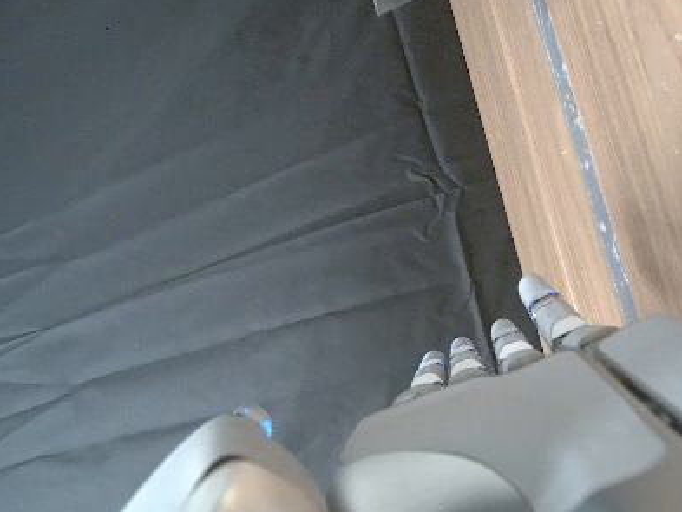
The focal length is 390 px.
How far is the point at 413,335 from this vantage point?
475 mm

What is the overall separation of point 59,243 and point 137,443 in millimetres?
300

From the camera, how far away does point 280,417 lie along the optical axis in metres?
0.496

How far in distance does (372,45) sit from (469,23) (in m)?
0.154

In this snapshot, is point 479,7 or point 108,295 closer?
point 479,7

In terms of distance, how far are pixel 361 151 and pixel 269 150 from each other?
0.133 metres

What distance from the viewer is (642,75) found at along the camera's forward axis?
6.25 inches

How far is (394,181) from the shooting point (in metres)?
0.516

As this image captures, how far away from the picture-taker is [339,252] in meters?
0.518

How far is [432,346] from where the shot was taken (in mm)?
467

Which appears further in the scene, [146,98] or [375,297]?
[146,98]

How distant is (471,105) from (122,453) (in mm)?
627

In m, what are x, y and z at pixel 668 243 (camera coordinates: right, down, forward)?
(0.157, -0.006, 0.162)

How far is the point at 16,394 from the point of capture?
0.613m

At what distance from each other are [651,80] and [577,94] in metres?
0.077

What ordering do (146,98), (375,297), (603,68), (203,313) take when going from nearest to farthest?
1. (603,68)
2. (375,297)
3. (203,313)
4. (146,98)

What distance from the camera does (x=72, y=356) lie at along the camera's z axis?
0.601m

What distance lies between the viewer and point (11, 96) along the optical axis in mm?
739

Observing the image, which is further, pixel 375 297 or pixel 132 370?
pixel 132 370

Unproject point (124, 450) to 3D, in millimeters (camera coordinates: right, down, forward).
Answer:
(-279, 238, 548)

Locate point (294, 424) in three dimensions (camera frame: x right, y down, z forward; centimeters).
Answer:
(-5.5, 19.5, 48.9)

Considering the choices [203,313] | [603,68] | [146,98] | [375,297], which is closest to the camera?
[603,68]

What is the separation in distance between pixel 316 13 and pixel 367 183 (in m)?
0.257
